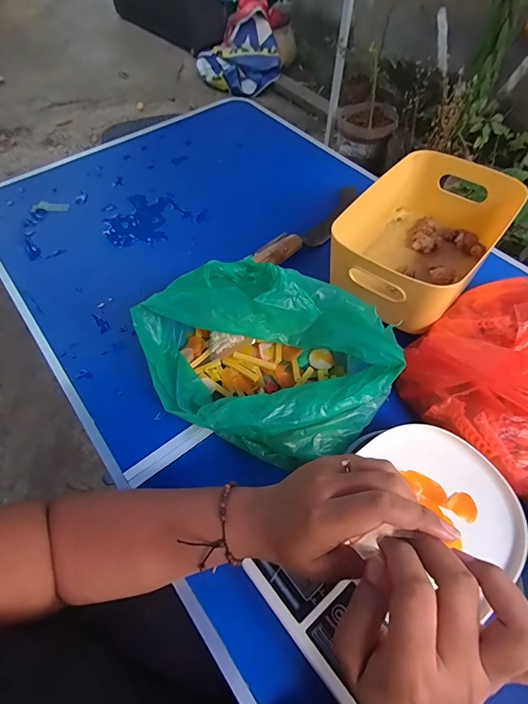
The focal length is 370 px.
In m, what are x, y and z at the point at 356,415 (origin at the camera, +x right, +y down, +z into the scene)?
(0.093, 0.064, 0.372)

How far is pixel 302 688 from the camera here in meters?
0.288

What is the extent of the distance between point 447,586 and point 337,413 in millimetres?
186

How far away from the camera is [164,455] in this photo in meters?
0.396

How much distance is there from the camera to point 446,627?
18.1 centimetres

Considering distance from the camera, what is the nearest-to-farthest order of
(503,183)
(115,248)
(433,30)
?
1. (503,183)
2. (115,248)
3. (433,30)

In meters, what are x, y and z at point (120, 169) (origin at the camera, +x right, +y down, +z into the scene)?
(-0.261, -0.333, 0.682)

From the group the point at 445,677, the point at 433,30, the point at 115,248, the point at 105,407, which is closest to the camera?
the point at 445,677

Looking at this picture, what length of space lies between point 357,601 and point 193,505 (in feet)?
0.469

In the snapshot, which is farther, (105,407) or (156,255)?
(156,255)

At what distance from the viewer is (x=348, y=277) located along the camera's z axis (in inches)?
17.81

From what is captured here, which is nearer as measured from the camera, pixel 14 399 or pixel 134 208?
pixel 134 208

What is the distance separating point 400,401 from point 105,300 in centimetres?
40.7

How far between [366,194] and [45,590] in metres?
0.528

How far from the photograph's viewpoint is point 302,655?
0.976 ft

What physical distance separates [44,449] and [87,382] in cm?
80.0

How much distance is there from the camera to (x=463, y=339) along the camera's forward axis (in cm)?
35.0

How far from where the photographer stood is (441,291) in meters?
0.392

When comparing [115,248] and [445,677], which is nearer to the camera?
[445,677]

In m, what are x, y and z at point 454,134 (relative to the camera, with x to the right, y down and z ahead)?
(0.669, -0.763, 1.309)

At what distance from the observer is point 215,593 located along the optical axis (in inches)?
12.85

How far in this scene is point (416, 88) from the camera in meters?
1.302

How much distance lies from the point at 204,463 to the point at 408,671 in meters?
0.264
